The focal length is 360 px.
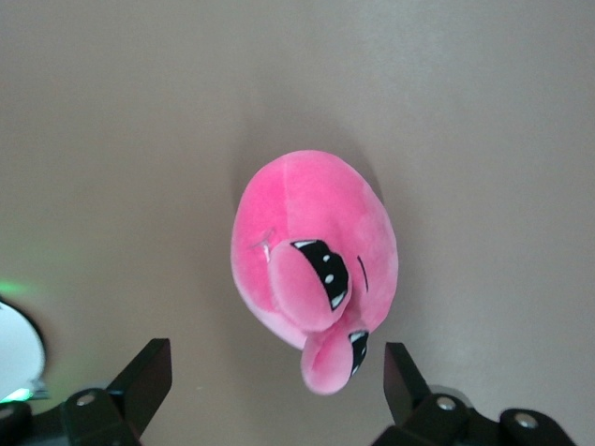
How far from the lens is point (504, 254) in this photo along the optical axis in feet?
1.174

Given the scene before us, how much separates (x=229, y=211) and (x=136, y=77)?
0.176m

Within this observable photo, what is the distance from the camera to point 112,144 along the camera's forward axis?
423 millimetres

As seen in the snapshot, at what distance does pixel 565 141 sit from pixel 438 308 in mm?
198

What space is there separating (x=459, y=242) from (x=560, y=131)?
132 mm

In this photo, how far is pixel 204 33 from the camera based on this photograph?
1.206 feet

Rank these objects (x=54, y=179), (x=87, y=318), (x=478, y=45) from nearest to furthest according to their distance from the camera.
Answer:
1. (x=478, y=45)
2. (x=54, y=179)
3. (x=87, y=318)

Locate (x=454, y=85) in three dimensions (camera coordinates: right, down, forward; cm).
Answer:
(14.4, -12.6, 33.1)

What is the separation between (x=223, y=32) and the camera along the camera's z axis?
0.363 m

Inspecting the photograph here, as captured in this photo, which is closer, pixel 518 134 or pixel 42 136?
pixel 518 134

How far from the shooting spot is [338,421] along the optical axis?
451 mm

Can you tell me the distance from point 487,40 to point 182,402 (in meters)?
0.555

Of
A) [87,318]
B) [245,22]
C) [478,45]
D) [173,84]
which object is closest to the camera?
[478,45]

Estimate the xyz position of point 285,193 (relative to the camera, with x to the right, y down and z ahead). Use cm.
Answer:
(-1.0, -2.3, 28.6)

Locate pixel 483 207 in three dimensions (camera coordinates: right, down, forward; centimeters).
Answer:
(18.2, -1.5, 35.1)

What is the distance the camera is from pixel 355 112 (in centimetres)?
35.6

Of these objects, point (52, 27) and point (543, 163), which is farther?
point (52, 27)

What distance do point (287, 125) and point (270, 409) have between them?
359mm

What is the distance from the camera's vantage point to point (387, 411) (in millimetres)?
433

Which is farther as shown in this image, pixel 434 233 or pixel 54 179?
pixel 54 179

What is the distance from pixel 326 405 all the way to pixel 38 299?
42.4cm

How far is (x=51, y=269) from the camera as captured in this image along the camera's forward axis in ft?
1.612

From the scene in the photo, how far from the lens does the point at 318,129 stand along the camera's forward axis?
14.47 inches
